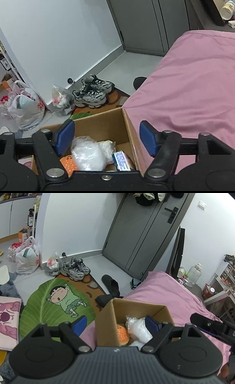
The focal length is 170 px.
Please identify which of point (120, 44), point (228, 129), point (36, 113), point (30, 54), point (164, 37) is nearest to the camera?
point (228, 129)

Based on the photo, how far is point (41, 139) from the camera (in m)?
0.085

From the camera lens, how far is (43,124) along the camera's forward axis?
120.5cm

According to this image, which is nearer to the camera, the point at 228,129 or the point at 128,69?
the point at 228,129

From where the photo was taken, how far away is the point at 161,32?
128.7cm

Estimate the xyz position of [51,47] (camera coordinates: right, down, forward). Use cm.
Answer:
(-48.0, -34.8, 116.0)

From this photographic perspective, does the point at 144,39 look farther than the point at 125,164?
Yes

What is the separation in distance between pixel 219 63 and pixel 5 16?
3.814ft

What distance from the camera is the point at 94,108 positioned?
3.844 feet

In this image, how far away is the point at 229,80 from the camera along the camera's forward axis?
1.116ft

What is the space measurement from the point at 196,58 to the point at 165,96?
0.522 ft

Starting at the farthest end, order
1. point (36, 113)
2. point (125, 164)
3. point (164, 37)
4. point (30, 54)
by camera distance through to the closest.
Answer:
point (164, 37) → point (36, 113) → point (30, 54) → point (125, 164)

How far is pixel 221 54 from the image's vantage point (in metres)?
0.409

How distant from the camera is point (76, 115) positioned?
1167mm

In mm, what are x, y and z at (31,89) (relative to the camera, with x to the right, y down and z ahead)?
(-654, -38, 1209)

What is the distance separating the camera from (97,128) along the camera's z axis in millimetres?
287

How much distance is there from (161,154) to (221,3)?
37.41 inches

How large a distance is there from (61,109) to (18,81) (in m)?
0.433

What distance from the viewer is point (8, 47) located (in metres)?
0.980

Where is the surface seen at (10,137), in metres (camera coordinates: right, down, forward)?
(-0.057, 0.024, 0.079)

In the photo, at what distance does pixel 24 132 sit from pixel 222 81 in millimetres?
1305

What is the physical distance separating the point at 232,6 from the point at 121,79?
37.74 inches

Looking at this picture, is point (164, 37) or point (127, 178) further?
point (164, 37)
